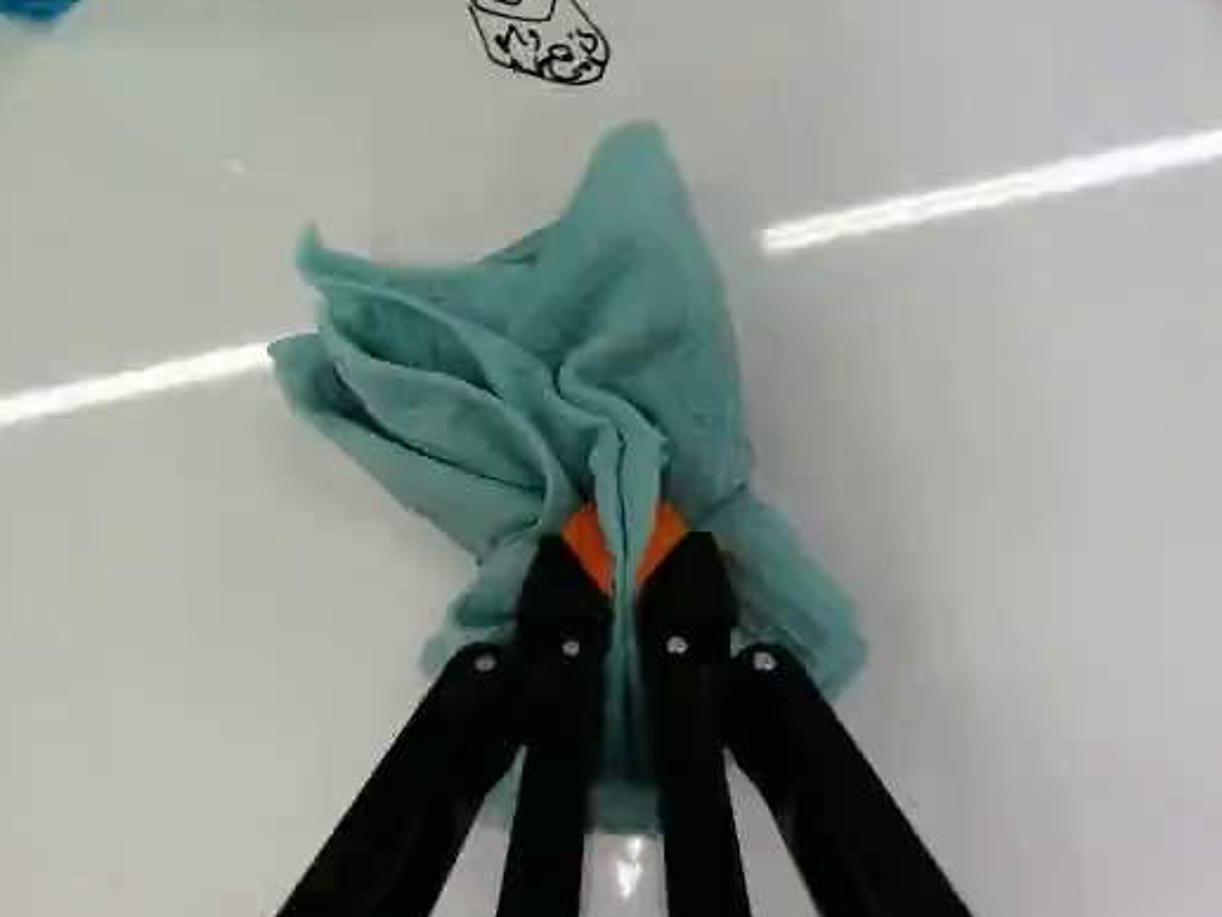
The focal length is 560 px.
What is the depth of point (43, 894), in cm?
20.6
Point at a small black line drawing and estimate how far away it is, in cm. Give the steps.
Pixel: (540, 29)
Edges: (470, 12), (608, 43)
Span in the image = √((608 − 470)² + (43 − 12)²) = 141 px
Physical span ≈ 6.6 cm
Distance = focal length × physical span / span in the image = 560 × 6.6 / 141 = 26.2 cm
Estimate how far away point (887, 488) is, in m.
0.211
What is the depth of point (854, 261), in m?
0.225
